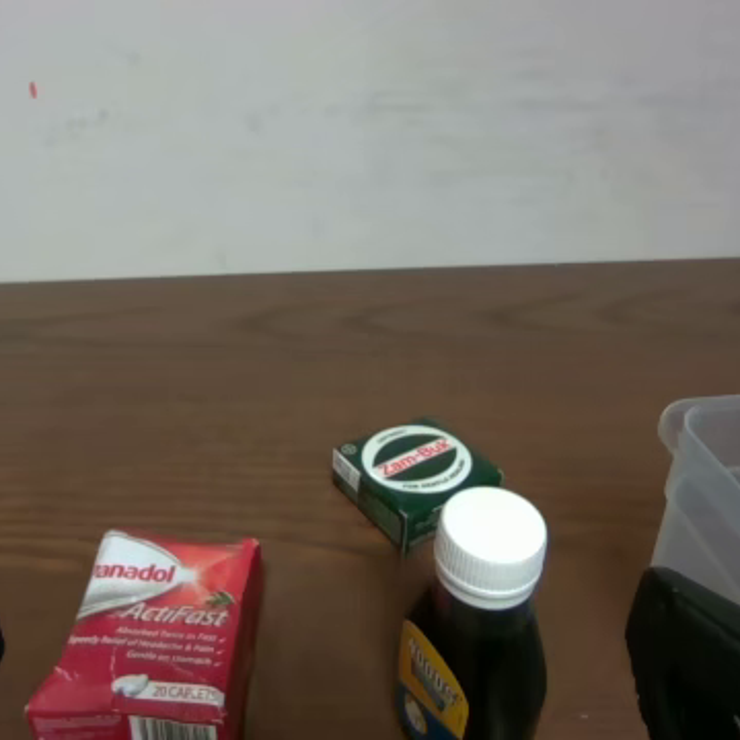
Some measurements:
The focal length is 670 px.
If someone wants to set a spoon beside the white cap at 490,545 on the side opposite the gripper, which side, left or right, in the camera's view should they use? Return JSON. Answer: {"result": "right"}
If the white cap at 490,545 were removed, would the number of items to the left of the gripper, from the camera's view, go down? Return JSON. Answer: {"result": "no"}
In a y-up frame laid over the photo, is the y component of the offset vector from the white cap at 490,545 toward the bottle at 471,671 positive or negative? Return JSON. Answer: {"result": "negative"}
